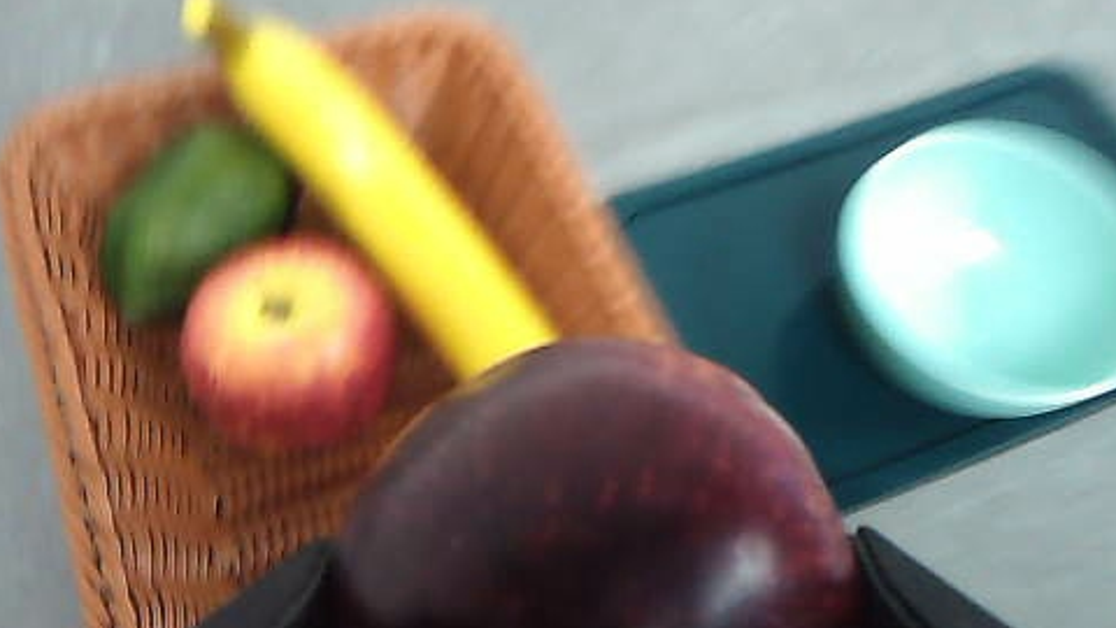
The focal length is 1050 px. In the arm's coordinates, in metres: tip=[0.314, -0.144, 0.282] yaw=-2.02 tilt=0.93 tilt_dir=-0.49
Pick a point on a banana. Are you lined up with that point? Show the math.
Banana: at (384, 196)
Where the gripper would land if lowered straight down: (607, 565)
Gap right in the image ≈ -0.068 m
Gap up in the image ≈ 0.201 m
Image right, in the arm's axes = (cos(yaw), sin(yaw)) = (cos(-2.02), sin(-2.02)) = (-0.434, -0.901)
Image up, in the arm's axes = (-sin(yaw), cos(yaw)) = (0.901, -0.434)
Move = gap right × image right + gap up × image up = -0.068 × (-0.434, -0.901) + 0.201 × (0.901, -0.434) = (0.211, -0.026) m
Target = tip + move = (0.314, -0.144) + (0.211, -0.026) = (0.525, -0.170) m
Distance to move = √(0.211² + (-0.026)²) = 0.213 m
Lined up (within 0.02 m)? 0.213 ≥ 0.02, so no
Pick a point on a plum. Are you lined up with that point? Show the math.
Plum: at (603, 601)
Where the gripper would land if lowered straight down: (607, 565)
Gap right in the image ≈ -0.002 m
Gap up in the image ≈ -0.012 m
Image right, in the arm's axes = (cos(yaw), sin(yaw)) = (cos(-2.02), sin(-2.02)) = (-0.434, -0.901)
Image up, in the arm's axes = (-sin(yaw), cos(yaw)) = (0.901, -0.434)
Move = gap right × image right + gap up × image up = -0.002 × (-0.434, -0.901) + (-0.012) × (0.901, -0.434) = (-0.010, 0.007) m
Target = tip + move = (0.314, -0.144) + (-0.010, 0.007) = (0.304, -0.137) m
Distance to move = √((-0.010)² + 0.007²) = 0.012 m
Lined up (within 0.02 m)? 0.012 < 0.02, so yes
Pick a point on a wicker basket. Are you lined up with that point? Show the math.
Wicker basket: at (73, 452)
Where the gripper would land if lowered straight down: (607, 565)
Gap right in the image ≈ -0.154 m
Gap up in the image ≈ 0.100 m
Image right, in the arm's axes = (cos(yaw), sin(yaw)) = (cos(-2.02), sin(-2.02)) = (-0.434, -0.901)
Image up, in the arm's axes = (-sin(yaw), cos(yaw)) = (0.901, -0.434)
Move = gap right × image right + gap up × image up = -0.154 × (-0.434, -0.901) + 0.100 × (0.901, -0.434) = (0.157, 0.095) m
Target = tip + move = (0.314, -0.144) + (0.157, 0.095) = (0.471, -0.049) m
Distance to move = √(0.157² + 0.095²) = 0.184 m
Lined up (within 0.02 m)? 0.184 ≥ 0.02, so no
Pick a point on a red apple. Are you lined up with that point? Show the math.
Red apple: at (284, 340)
Where the gripper would land if lowered straight down: (607, 565)
Gap right in the image ≈ -0.091 m
Gap up in the image ≈ 0.131 m
Image right, in the arm's axes = (cos(yaw), sin(yaw)) = (cos(-2.02), sin(-2.02)) = (-0.434, -0.901)
Image up, in the arm's axes = (-sin(yaw), cos(yaw)) = (0.901, -0.434)
Move = gap right × image right + gap up × image up = -0.091 × (-0.434, -0.901) + 0.131 × (0.901, -0.434) = (0.158, 0.025) m
Target = tip + move = (0.314, -0.144) + (0.158, 0.025) = (0.472, -0.119) m
Distance to move = √(0.158² + 0.025²) = 0.160 m
Lined up (within 0.02 m)? 0.160 ≥ 0.02, so no
